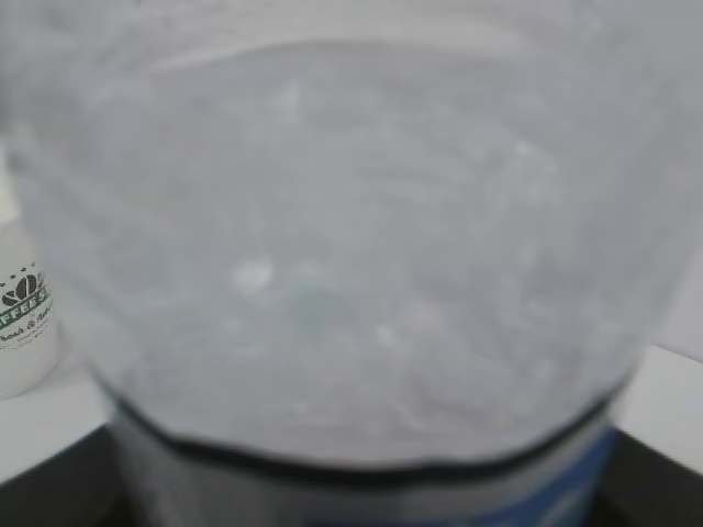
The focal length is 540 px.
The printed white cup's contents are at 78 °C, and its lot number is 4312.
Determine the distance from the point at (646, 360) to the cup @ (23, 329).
Roughly 40.0 centimeters
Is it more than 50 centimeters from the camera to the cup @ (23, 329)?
No
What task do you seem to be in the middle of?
Holding or moving a pale container
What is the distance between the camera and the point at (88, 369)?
Roughly 33.9 centimeters
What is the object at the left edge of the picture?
It is a white coffee cup with a dark and green printed logo.
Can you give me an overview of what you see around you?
A large, blurry, whitish-grey container fills most of the view, very close to the camera. Behind it are a white surface and a pale wall, with part of a printed white cup on the left. Dark shapes and a patch of blue show along the bottom.
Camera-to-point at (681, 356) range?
Roughly 39.5 centimeters
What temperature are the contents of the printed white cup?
The contents of the printed white cup are at 78 °C.
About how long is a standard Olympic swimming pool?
50 metres
